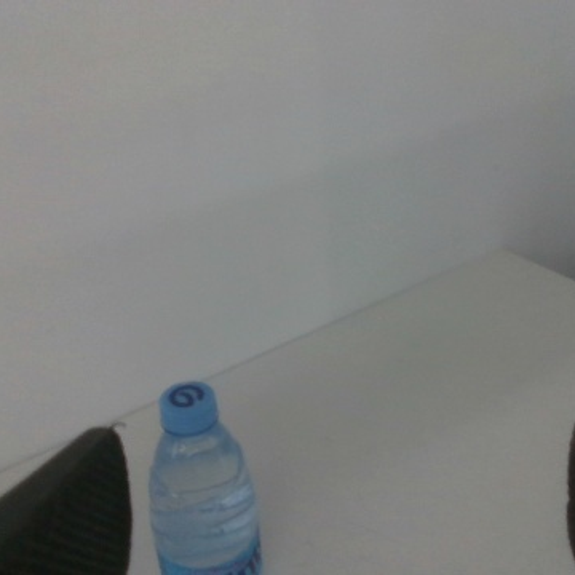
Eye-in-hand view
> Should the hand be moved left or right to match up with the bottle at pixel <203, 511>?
left
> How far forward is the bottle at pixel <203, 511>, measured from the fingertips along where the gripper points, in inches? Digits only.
9.3
